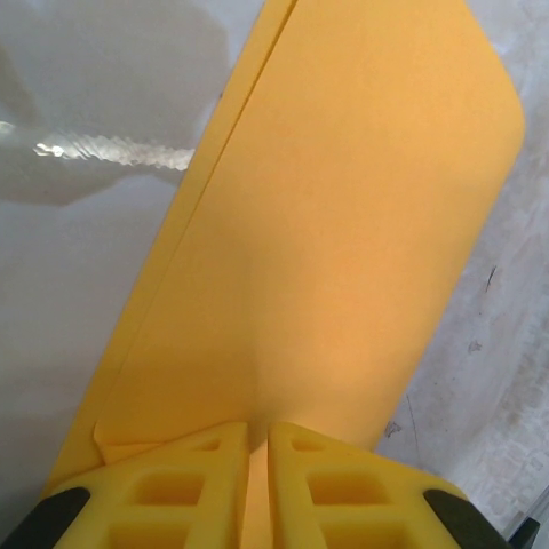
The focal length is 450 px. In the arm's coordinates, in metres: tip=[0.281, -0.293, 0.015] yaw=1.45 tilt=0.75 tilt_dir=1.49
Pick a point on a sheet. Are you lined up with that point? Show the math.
Sheet: at (339, 229)
Where the gripper would land, going straight down: (254, 441)
Error right in the image ≈ 0.023 m
Error up in the image ≈ 0.041 m
Image right, in the arm's axes = (cos(yaw), sin(yaw)) = (cos(1.45), sin(1.45)) = (0.121, 0.993)
Image up, in the arm's axes = (-sin(yaw), cos(yaw)) = (-0.993, 0.121)
Move = error right × image right + error up × image up = 0.023 × (0.121, 0.993) + 0.041 × (-0.993, 0.121) = (-0.038, 0.028) m
Goal = tip + move = (0.281, -0.293) + (-0.038, 0.028) = (0.243, -0.265) m
Length of the move = √((-0.038)² + 0.028²) = 0.047 m
Lined up (within 0.02 m)? 0.047 ≥ 0.02, so no
